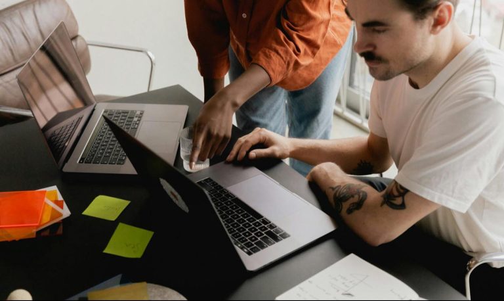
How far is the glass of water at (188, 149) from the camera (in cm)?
127.1
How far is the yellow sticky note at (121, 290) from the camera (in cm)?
76.0
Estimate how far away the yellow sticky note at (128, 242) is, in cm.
101.1
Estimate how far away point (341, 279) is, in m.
0.841
